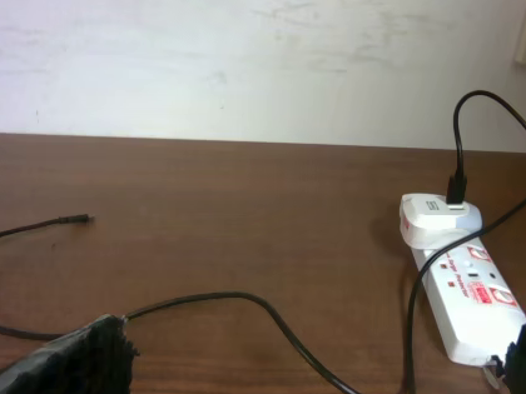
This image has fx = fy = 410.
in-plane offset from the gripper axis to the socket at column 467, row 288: Right by 11 cm; down by 14 cm.
